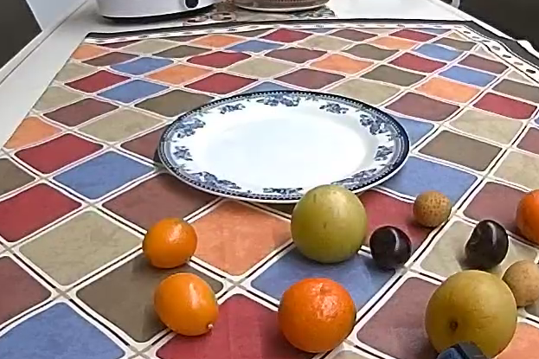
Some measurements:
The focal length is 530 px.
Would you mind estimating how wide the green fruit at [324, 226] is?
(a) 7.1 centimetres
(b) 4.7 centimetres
b
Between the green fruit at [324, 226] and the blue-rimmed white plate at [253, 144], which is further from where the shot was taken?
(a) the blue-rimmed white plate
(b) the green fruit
a
